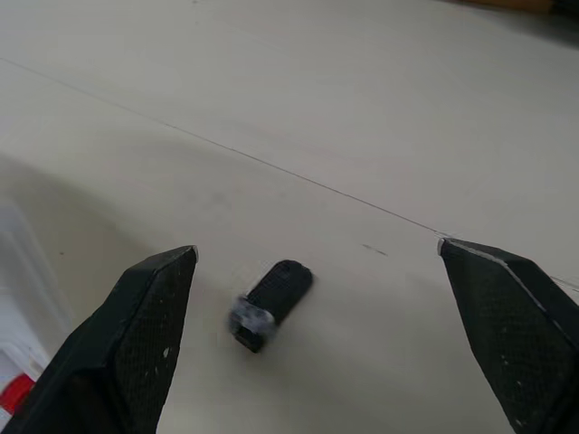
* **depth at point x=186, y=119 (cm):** 23
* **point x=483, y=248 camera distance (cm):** 9
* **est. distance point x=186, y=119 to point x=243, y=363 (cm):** 16
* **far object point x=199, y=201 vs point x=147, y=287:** point x=199, y=201
